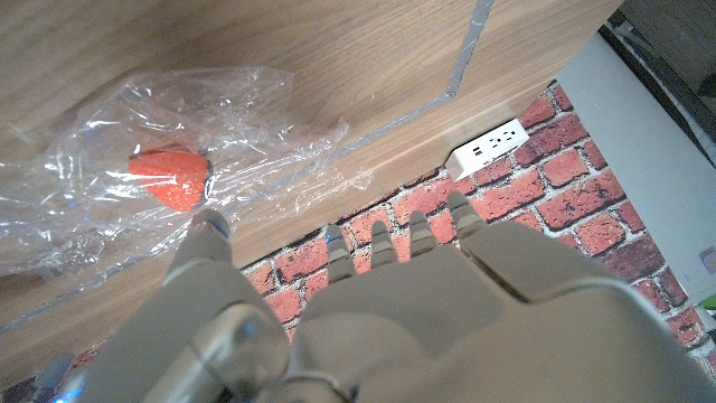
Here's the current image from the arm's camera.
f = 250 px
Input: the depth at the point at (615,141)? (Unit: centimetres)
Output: Around 114.6 cm.
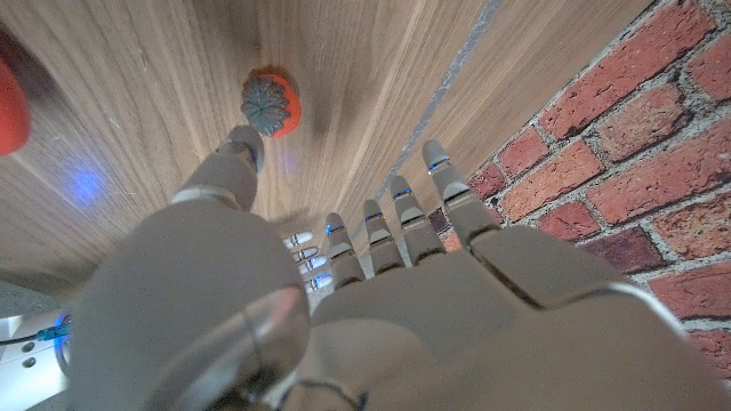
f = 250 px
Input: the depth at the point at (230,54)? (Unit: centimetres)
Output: Around 17.1 cm.
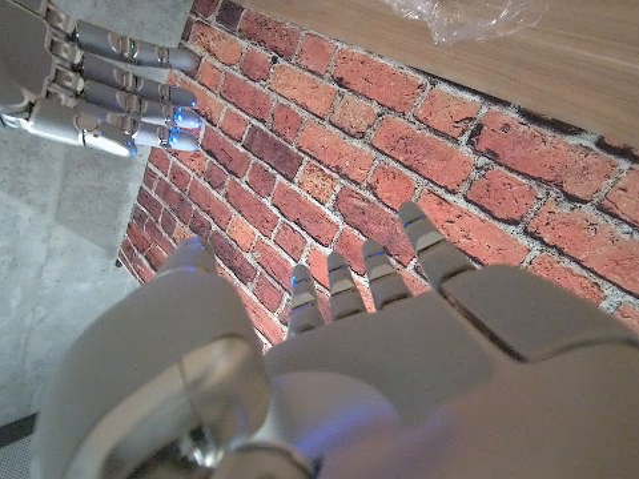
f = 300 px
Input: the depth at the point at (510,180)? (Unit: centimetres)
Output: Around 45.7 cm.
